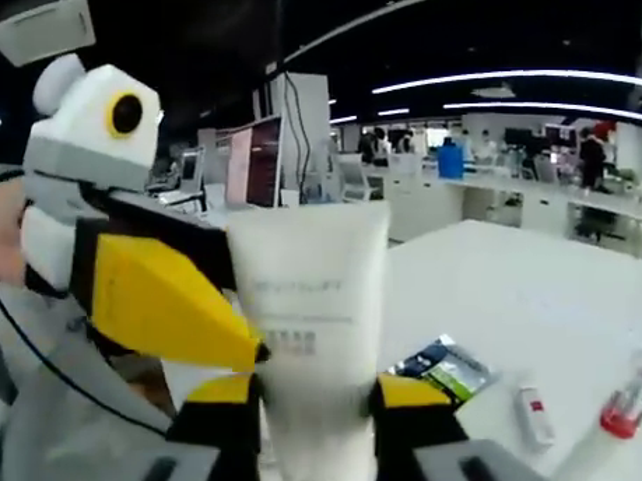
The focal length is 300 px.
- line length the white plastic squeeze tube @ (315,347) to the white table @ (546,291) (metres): 0.63
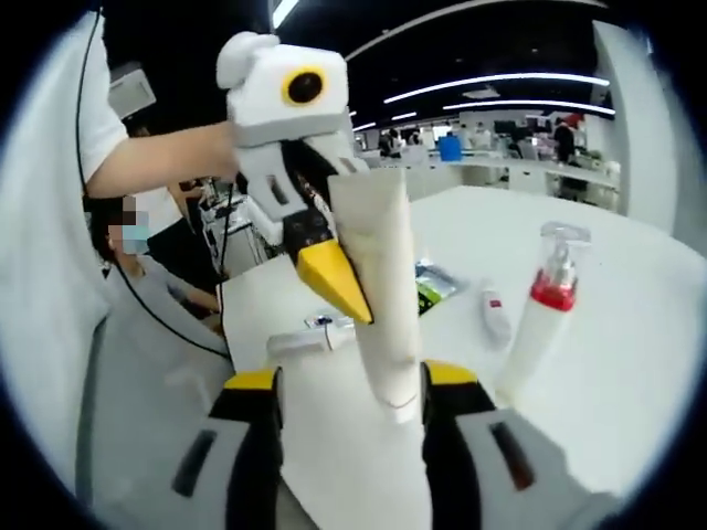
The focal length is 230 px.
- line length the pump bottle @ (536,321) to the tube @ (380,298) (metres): 0.12
